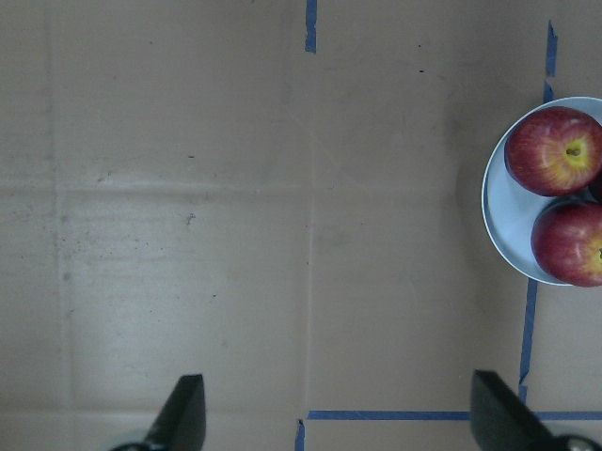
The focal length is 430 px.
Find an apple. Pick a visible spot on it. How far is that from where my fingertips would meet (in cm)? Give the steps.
Where the fingertips would meet: pixel (336, 385), depth ≈ 16.0 cm
Apple: pixel (552, 150), depth ≈ 36.5 cm
Ahead = object depth - fingertip depth = 36.5 - 16.0 = 20.5 cm
Right of the fingertips ≈ 19.6 cm
Down from the fingertips ≈ -12.1 cm
Straight-line distance = √(ahead² + right² + down²) = √(20.5² + 19.6² + (-12.1)²) = 30.8 cm
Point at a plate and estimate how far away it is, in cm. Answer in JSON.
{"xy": [511, 207], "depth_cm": 43.3}
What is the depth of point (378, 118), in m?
0.426
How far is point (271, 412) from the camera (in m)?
0.458
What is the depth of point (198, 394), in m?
0.137
